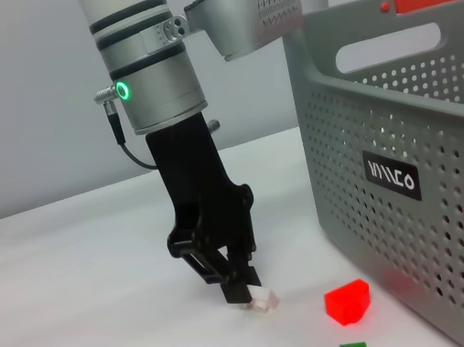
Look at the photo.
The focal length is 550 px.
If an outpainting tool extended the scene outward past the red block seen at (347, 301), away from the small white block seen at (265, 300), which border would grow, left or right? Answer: right
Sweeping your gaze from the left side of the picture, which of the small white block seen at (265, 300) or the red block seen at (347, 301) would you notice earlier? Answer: the small white block
